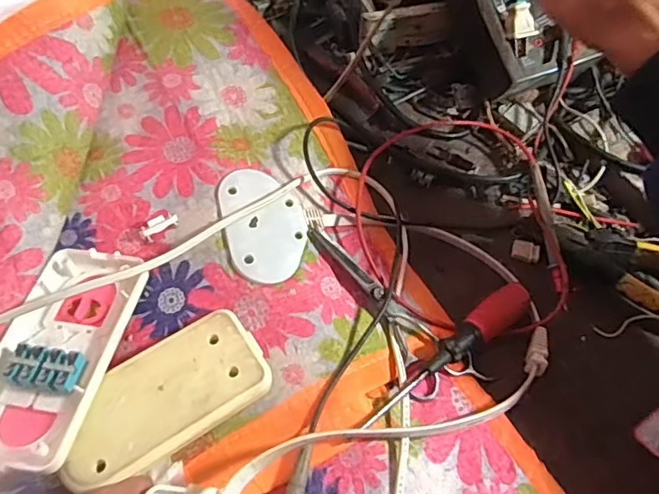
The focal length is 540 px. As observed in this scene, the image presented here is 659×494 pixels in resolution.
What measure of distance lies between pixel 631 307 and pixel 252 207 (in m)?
0.28

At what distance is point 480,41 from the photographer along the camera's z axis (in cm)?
45.3

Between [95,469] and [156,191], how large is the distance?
0.569 ft

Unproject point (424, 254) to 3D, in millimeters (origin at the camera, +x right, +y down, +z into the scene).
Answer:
(71, 6, 400)

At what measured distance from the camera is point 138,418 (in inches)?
11.10

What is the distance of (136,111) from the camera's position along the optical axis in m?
0.39

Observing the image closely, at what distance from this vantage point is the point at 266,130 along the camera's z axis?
0.40 meters

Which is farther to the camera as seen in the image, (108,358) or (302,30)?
(302,30)

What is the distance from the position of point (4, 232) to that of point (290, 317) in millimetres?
173

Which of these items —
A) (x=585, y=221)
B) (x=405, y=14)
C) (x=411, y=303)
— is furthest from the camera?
(x=405, y=14)

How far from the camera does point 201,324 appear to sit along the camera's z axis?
31.1 centimetres

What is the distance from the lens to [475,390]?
348 millimetres

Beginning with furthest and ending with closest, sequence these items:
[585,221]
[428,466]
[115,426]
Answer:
[585,221], [428,466], [115,426]

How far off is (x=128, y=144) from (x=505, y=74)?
11.76 inches

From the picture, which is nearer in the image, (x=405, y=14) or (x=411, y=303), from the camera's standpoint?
(x=411, y=303)

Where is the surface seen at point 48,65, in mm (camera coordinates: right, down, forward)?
(-178, -115, 341)

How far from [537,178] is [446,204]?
0.07m

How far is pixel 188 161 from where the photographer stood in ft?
1.21

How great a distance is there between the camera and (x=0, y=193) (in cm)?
31.6

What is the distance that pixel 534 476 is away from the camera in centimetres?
32.1

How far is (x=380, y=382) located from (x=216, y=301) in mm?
112

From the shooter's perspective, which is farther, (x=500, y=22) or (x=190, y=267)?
(x=500, y=22)

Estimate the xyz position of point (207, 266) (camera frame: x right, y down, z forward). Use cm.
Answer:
(-7.6, 1.2, 33.6)
